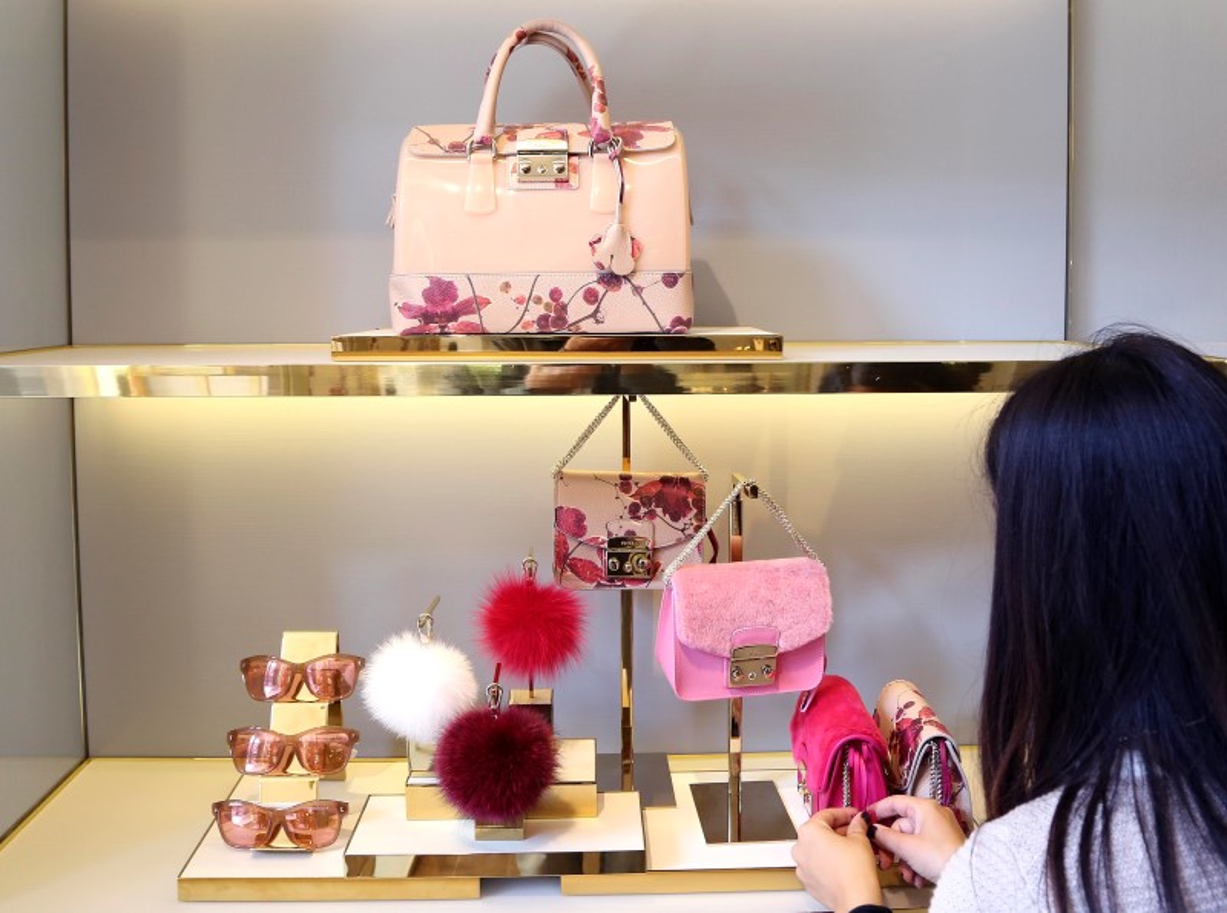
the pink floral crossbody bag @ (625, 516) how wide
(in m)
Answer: 0.165 m
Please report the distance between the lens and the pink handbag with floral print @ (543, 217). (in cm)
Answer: 205.1 cm
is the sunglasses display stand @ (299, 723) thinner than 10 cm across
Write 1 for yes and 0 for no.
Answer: 1
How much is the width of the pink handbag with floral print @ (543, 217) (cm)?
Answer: 32.0 cm
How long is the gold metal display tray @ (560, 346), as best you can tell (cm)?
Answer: 46.7 cm
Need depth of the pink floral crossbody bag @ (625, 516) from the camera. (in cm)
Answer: 217.7 cm
